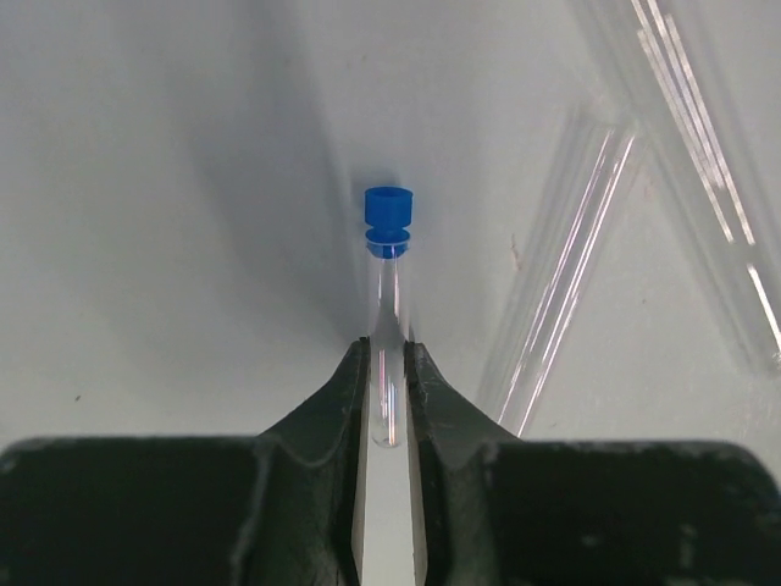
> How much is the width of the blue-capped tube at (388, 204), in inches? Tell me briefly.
For the blue-capped tube at (388, 204), the width is 0.5 inches.
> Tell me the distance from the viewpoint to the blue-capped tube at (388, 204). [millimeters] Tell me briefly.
From where the picture was taken, the blue-capped tube at (388, 204) is about 124 millimeters away.
